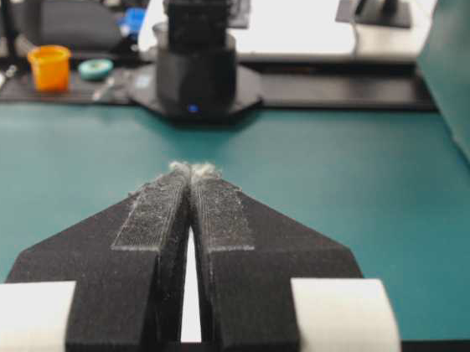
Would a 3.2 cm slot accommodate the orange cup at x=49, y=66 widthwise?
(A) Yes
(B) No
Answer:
(B)
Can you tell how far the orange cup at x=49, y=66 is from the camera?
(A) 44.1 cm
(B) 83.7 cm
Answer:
(B)
